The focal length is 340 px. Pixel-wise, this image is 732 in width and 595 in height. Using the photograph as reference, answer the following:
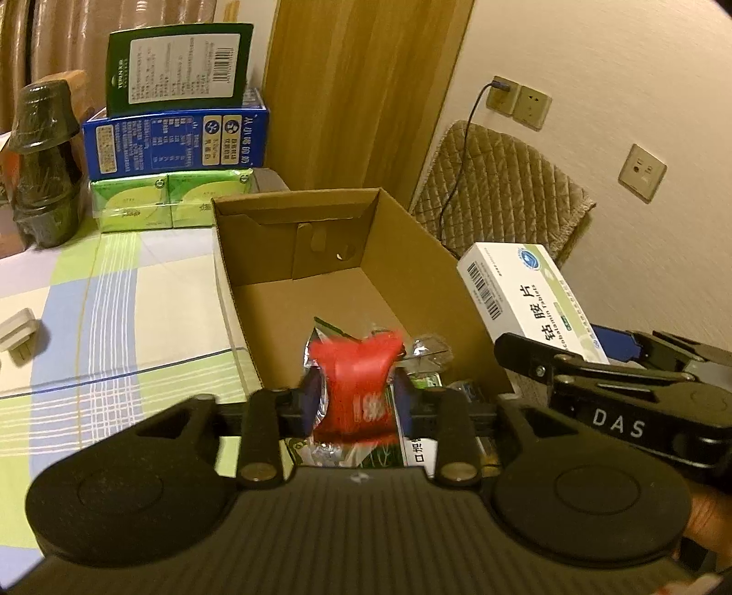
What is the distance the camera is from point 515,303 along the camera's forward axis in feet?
0.571

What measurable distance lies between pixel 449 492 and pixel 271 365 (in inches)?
12.43

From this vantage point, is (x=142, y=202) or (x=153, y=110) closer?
(x=153, y=110)

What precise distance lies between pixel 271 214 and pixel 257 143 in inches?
6.11

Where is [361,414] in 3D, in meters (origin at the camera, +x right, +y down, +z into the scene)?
(0.001, 0.052, 0.138)

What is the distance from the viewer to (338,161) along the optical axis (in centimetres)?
79.5

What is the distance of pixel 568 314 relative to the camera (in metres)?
0.183

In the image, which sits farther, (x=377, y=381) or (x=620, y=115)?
(x=620, y=115)

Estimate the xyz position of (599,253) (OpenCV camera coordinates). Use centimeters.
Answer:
(50.0, -7.8, 58.2)

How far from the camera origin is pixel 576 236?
2.032 ft

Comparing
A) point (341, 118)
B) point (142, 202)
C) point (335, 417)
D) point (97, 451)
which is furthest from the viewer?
point (341, 118)

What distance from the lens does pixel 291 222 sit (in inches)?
15.25

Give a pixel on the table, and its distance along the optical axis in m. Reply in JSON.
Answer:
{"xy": [137, 293], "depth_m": 0.370}

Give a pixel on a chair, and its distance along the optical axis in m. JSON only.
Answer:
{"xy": [499, 192], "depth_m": 0.697}

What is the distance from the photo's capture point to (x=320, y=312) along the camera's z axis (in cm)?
42.0

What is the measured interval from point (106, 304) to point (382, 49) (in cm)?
73.5

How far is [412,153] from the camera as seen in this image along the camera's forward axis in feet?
2.964

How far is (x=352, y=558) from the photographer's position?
0.039 metres

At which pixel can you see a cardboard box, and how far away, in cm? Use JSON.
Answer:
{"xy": [412, 256], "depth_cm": 38.9}

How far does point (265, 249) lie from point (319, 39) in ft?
1.599
